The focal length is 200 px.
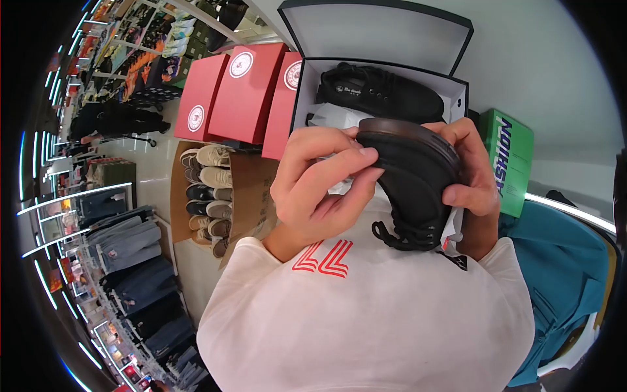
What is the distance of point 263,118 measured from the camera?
519mm

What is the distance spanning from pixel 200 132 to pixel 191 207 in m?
0.749

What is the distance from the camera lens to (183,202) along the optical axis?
1.037 metres

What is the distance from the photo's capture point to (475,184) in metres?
0.171

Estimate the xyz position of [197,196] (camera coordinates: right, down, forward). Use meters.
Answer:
(-0.753, -0.016, 1.019)

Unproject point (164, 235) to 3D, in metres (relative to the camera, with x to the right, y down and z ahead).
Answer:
(-2.298, 0.530, 2.181)

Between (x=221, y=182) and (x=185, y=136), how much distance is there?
0.361 meters

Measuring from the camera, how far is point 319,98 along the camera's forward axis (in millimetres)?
419

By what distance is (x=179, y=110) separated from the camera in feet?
1.931

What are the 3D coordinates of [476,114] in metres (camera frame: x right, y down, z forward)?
(0.576, -0.319, 0.549)

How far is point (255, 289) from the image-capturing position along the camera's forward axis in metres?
0.223

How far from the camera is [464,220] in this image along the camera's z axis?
0.272m

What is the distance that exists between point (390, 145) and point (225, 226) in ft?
3.602

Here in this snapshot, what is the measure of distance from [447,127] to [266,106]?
1.611 ft

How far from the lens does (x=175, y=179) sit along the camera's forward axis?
0.939 m

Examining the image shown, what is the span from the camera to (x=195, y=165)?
0.935 meters
